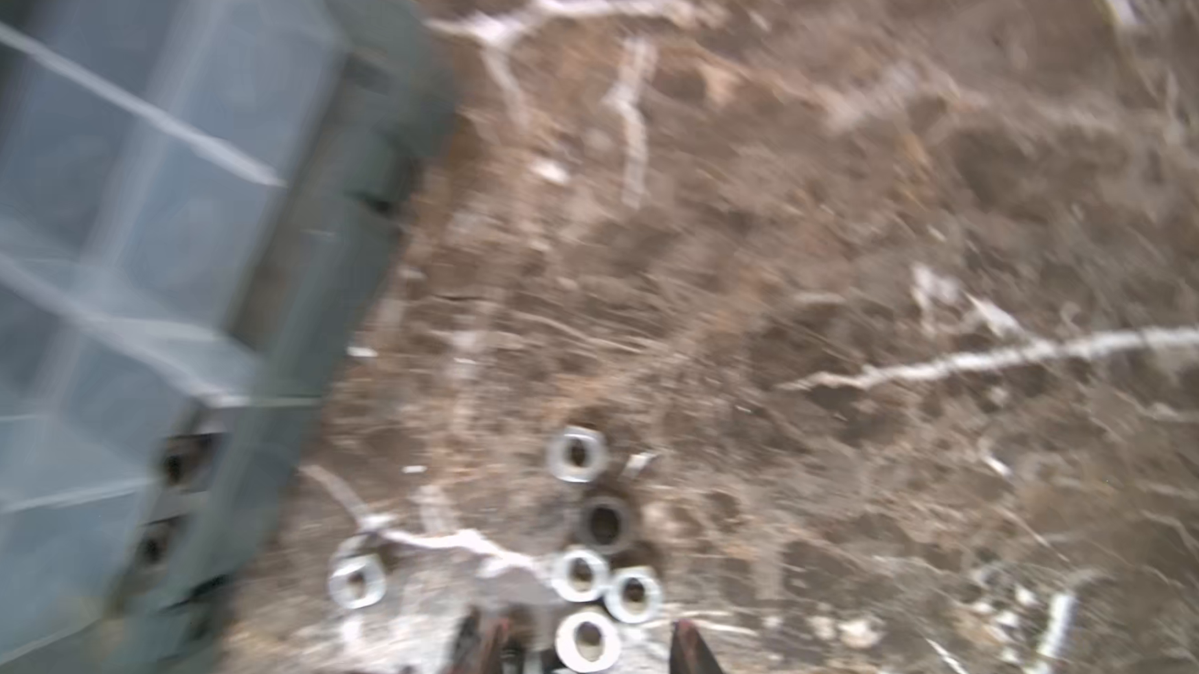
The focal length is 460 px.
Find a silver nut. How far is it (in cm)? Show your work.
Pixel: (578, 451)
Edges: (547, 454), (607, 454)
Apparent span = 607 - 547 = 60 px
Physical span ≈ 2.6 cm
Depth = focal length × physical span / apparent span = 460 × 2.6 / 60 = 19.9 cm
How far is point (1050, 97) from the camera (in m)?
0.185
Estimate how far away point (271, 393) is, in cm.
17.5
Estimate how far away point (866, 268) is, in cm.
19.2
